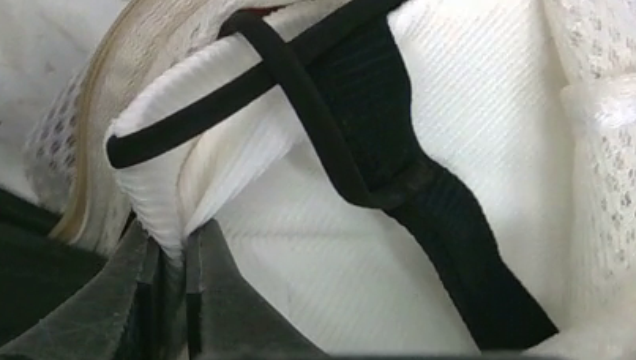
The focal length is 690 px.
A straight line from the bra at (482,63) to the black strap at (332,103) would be 1.3 inches long.
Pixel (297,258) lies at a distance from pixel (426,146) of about 1.5 inches.
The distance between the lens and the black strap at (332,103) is 5.5 inches.
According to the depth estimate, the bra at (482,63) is 5.8 inches from the camera.
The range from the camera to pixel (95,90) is 5.5 inches.
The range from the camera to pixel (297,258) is 6.2 inches.
